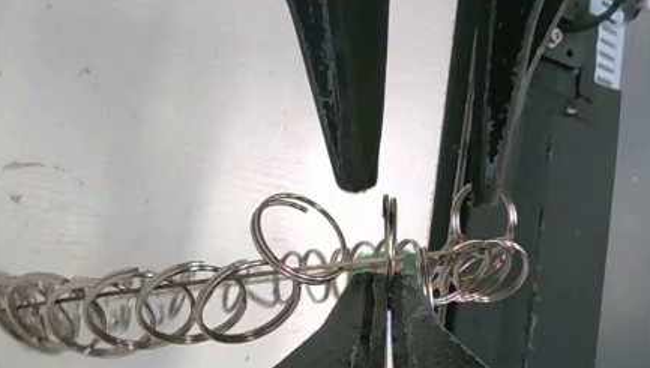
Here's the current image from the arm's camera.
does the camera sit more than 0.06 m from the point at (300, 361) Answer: Yes
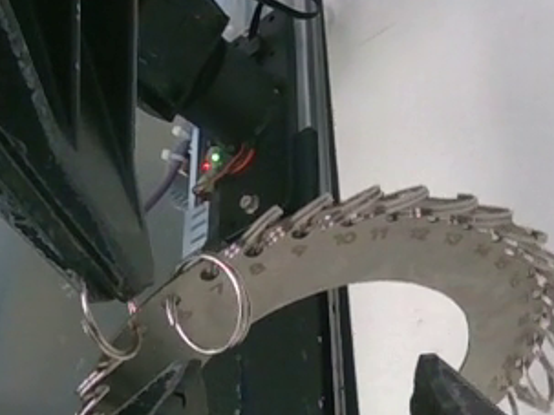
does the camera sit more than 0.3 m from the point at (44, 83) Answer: No
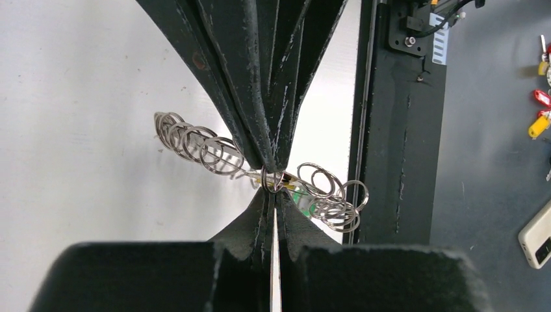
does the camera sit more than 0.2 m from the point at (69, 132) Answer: Yes
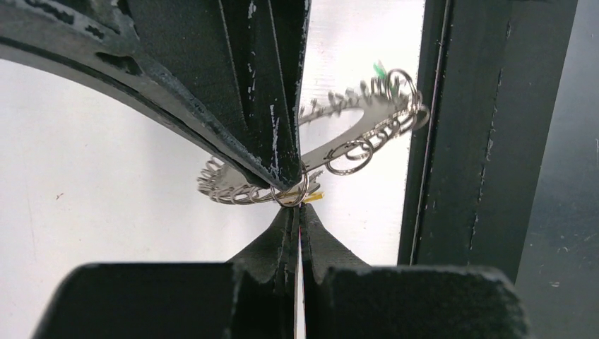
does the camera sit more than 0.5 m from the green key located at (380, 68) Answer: No
